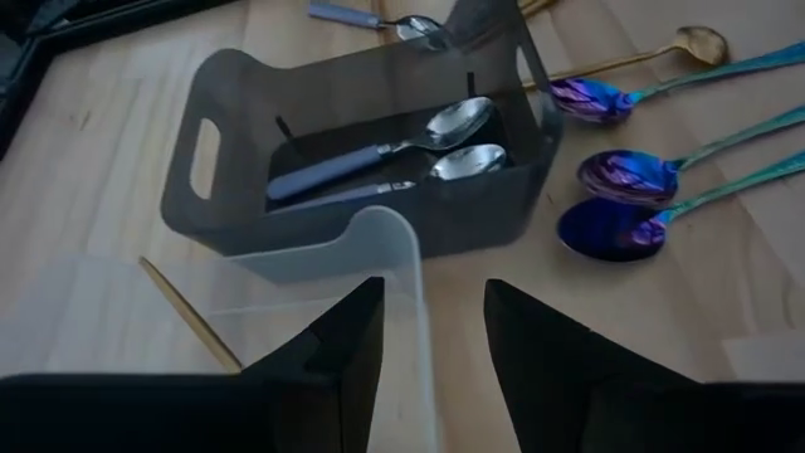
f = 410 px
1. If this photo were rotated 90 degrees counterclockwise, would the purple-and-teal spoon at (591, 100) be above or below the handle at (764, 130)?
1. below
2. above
1
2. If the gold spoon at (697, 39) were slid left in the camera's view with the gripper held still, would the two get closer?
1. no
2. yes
2
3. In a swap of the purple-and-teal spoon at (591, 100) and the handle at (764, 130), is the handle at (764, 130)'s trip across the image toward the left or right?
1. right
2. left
2
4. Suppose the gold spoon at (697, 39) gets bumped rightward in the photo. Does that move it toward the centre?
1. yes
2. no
2
